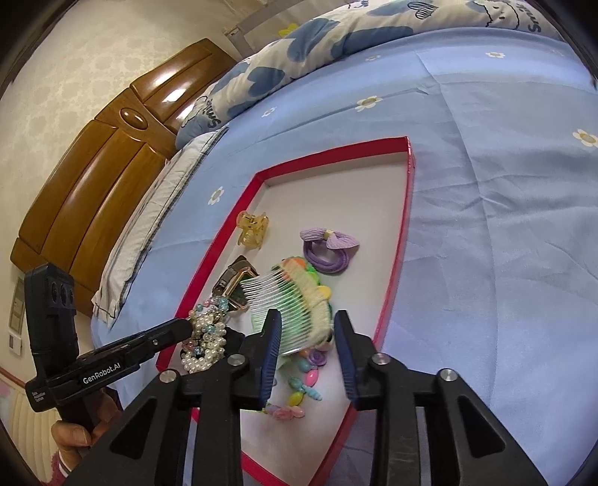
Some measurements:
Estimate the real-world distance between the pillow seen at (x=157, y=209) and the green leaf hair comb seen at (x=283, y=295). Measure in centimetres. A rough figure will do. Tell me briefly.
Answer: Somewhere around 62 centimeters.
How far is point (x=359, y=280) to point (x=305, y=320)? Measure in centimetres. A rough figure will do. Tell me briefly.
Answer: Approximately 5 centimeters.
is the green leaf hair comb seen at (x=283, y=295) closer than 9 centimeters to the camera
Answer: no
